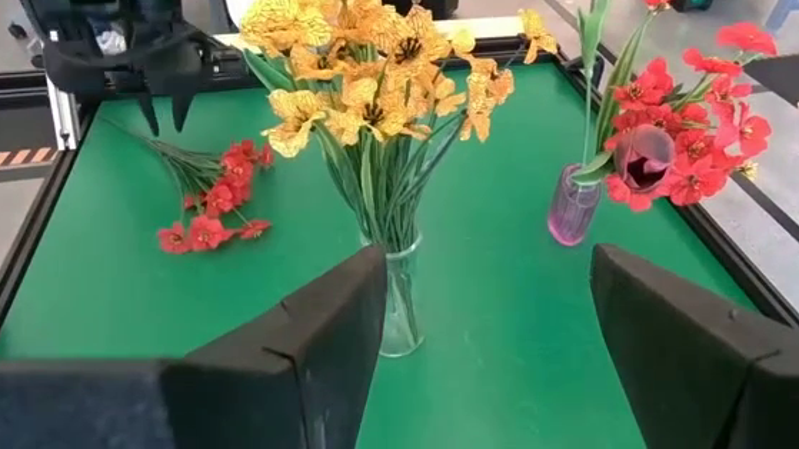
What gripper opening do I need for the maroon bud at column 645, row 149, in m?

0.036 m, roughly.

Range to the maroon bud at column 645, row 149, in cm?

It's about 26.0 cm away.

